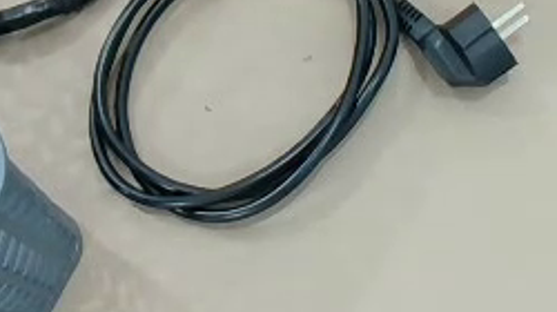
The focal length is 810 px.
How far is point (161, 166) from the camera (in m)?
0.39
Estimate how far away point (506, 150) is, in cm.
38.1
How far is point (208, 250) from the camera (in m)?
0.38
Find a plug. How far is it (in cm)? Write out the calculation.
Position in the image: (466, 50)
Edges: (458, 86), (462, 12)
Size in pixels = √((462 − 458)² + (86 − 12)²) = 74 px
Real size ≈ 3.5 cm
Depth = focal length × real size / size in pixels = 810 × 3.5 / 74 = 38.3 cm
